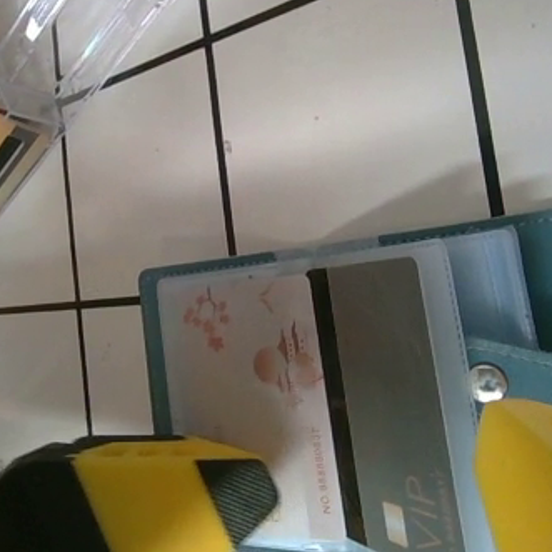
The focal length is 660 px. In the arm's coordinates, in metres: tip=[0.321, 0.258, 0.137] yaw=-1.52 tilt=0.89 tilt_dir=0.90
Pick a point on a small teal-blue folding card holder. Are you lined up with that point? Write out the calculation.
Small teal-blue folding card holder: pixel (539, 289)
Spot straight below the gripper: (502, 345)
Error right in the image ≈ 0.007 m
Error up in the image ≈ 0.015 m
Image right, in the arm's axes = (cos(yaw), sin(yaw)) = (cos(-1.52), sin(-1.52)) = (0.051, -0.999)
Image up, in the arm's axes = (-sin(yaw), cos(yaw)) = (0.999, 0.051)
Move = error right × image right + error up × image up = 0.007 × (0.051, -0.999) + 0.015 × (0.999, 0.051) = (0.015, -0.006) m
New position = tip + move = (0.321, 0.258) + (0.015, -0.006) = (0.336, 0.252) m
Distance to move = √(0.015² + (-0.006)²) = 0.016 m
Lined up (within 0.02 m)? 0.016 < 0.02, so yes
